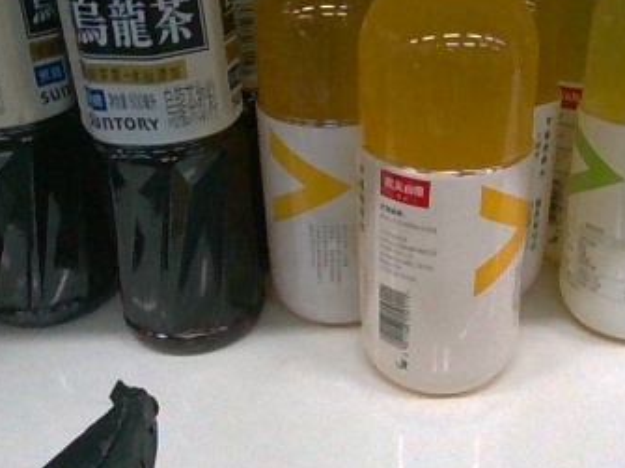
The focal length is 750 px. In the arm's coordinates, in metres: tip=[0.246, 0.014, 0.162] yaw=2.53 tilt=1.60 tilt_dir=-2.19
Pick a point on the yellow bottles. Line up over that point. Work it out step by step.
Yellow bottles: at (450, 148)
Where the gripper would land: below the image
Gap right in the image ≈ 0.009 m
Gap up in the image ≈ 0.156 m
Image right, in the arm's axes = (cos(yaw), sin(yaw)) = (cos(2.53), sin(2.53)) = (-0.819, 0.574)
Image up, in the arm's axes = (-sin(yaw), cos(yaw)) = (-0.574, -0.819)
Move = gap right × image right + gap up × image up = 0.009 × (-0.819, 0.574) + 0.156 × (-0.574, -0.819) = (-0.097, -0.123) m
New position = tip + move = (0.246, 0.014) + (-0.097, -0.123) = (0.149, -0.109) m
Distance to move = √((-0.097)² + (-0.123)²) = 0.157 m
Lined up before moving (within 0.02 m)? 0.157 ≥ 0.02, so no
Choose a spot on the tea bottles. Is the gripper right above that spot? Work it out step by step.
Tea bottles: at (163, 148)
Where the gripper would land: below the image
Gap right in the image ≈ -0.095 m
Gap up in the image ≈ 0.181 m
Image right, in the arm's axes = (cos(yaw), sin(yaw)) = (cos(2.53), sin(2.53)) = (-0.819, 0.574)
Image up, in the arm's axes = (-sin(yaw), cos(yaw)) = (-0.574, -0.819)
Move = gap right × image right + gap up × image up = -0.095 × (-0.819, 0.574) + 0.181 × (-0.574, -0.819) = (-0.026, -0.203) m
New position = tip + move = (0.246, 0.014) + (-0.026, -0.203) = (0.220, -0.189) m
Distance to move = √((-0.026)² + (-0.203)²) = 0.205 m
Lined up (within 0.02 m)? 0.205 ≥ 0.02, so no
